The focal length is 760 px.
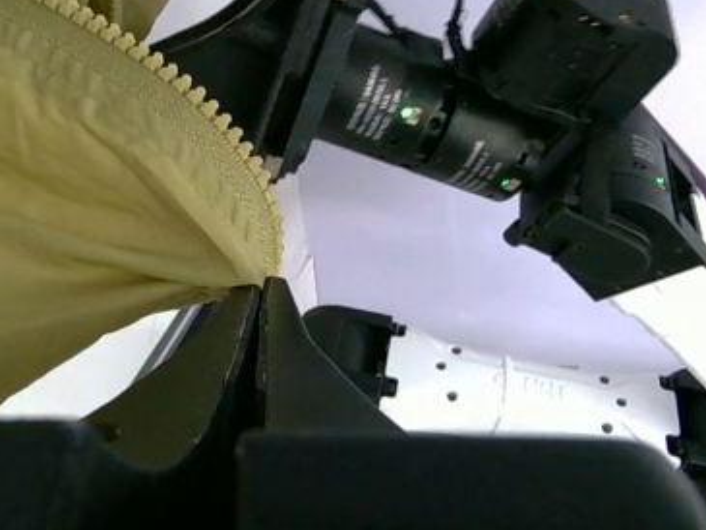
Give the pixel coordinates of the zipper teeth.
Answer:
(176, 84)

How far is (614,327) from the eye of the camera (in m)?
0.836

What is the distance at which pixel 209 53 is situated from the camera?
269 mm

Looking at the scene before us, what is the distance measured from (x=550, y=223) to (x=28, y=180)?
226 mm

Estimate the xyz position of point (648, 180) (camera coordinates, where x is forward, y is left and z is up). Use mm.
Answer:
(323, -123, 35)

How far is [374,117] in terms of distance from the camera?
1.014 ft

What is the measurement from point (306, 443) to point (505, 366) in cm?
50.6

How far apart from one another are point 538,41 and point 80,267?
0.635 ft

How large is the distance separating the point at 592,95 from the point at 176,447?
0.266m

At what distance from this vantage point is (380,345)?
525 millimetres

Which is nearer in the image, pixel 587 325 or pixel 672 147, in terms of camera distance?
pixel 672 147

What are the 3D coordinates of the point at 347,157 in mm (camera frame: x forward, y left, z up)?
(783, 7, 112)

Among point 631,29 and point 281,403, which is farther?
point 631,29

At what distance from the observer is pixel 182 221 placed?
0.481 feet

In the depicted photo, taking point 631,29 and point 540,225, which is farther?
point 540,225

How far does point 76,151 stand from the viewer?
144 millimetres

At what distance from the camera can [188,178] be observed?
0.473 ft

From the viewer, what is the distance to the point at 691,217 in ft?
1.142
